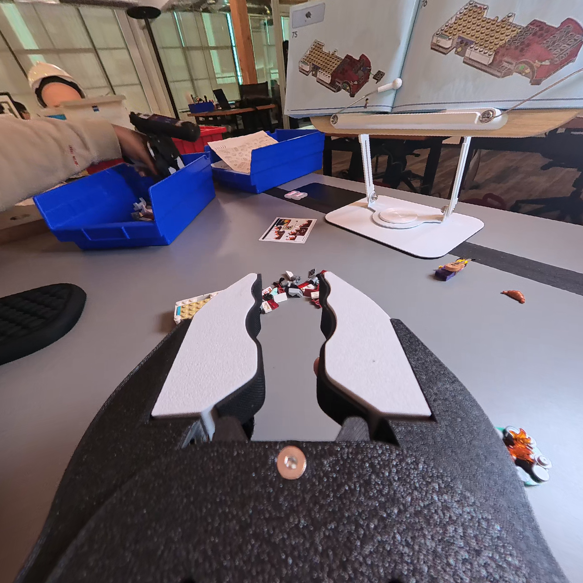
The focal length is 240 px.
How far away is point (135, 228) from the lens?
0.410 meters

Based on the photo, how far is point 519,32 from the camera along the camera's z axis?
0.225m

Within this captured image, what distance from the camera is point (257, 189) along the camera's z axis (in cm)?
61.9

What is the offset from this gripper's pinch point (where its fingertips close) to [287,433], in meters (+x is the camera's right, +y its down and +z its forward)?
(-0.003, 0.114, 0.039)

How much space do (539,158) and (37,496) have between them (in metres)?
4.683

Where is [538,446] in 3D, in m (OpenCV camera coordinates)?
(0.163, 0.102, 0.162)

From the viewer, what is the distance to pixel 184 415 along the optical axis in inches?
2.45

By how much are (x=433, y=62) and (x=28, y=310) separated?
55.4 cm

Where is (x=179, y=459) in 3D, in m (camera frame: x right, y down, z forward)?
(-0.023, 0.034, 0.050)

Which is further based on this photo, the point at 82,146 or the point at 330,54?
the point at 82,146

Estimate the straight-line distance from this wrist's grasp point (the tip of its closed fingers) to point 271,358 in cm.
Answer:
11.9

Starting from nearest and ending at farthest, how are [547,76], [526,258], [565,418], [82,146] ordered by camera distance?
[565,418] < [547,76] < [526,258] < [82,146]

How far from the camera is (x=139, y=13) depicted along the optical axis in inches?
120.14

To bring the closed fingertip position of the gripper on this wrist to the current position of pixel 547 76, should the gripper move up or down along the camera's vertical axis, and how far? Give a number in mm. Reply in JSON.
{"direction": "up", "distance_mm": 186}

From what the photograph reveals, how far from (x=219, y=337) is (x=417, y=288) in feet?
0.896

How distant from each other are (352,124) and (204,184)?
36.6 centimetres

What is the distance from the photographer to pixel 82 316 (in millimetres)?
312

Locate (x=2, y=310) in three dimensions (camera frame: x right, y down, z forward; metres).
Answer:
(-0.364, 0.024, 0.308)

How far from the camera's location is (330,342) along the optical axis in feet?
0.272

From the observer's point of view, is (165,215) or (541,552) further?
(165,215)

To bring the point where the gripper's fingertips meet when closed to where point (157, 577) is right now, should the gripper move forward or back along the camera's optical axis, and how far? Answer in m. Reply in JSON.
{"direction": "back", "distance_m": 0.107}

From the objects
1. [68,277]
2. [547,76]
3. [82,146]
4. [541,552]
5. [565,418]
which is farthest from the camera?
[82,146]

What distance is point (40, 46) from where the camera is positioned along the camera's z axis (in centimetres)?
466.8

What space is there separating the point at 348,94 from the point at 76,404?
18.56 inches

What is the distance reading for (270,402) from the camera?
20.3cm

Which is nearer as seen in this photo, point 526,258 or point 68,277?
point 526,258

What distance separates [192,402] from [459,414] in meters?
0.069
